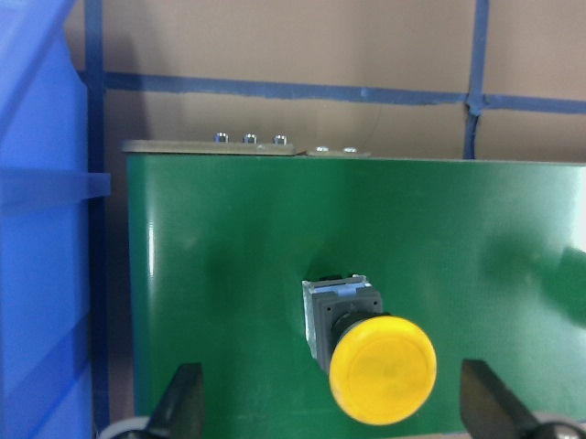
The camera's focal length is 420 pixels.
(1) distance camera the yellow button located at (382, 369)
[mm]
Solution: 154 mm
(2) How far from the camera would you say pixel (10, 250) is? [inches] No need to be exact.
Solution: 6 in
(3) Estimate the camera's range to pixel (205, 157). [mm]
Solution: 197 mm
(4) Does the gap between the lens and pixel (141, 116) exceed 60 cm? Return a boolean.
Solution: False
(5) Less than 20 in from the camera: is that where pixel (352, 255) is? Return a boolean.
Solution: True
